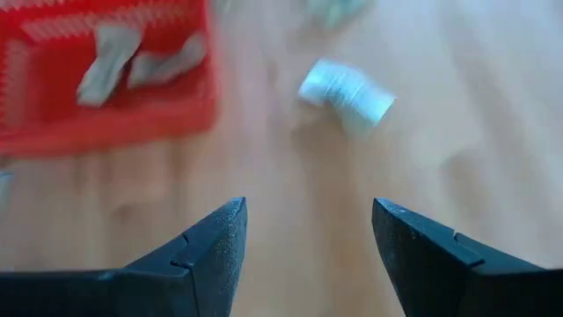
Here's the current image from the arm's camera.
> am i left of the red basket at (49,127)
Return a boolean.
False
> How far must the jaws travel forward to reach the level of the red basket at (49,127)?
About 1.6 in
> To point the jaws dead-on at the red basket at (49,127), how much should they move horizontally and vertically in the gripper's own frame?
Left: 5.0 in, up: 0.8 in
